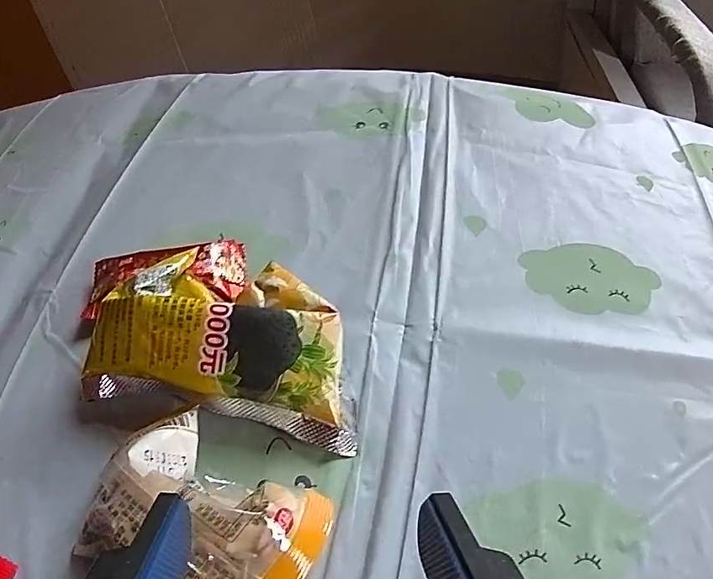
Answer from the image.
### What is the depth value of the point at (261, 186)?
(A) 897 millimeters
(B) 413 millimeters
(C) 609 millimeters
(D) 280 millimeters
(D)

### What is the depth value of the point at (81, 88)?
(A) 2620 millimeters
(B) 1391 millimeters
(B)

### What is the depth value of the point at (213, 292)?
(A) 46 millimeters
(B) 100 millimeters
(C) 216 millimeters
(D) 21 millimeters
(C)

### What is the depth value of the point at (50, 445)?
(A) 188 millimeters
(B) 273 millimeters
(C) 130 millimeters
(A)

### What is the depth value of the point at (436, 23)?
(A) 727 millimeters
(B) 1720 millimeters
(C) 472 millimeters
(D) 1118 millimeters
(D)

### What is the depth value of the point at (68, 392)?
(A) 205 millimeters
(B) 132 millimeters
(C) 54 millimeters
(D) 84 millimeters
(A)

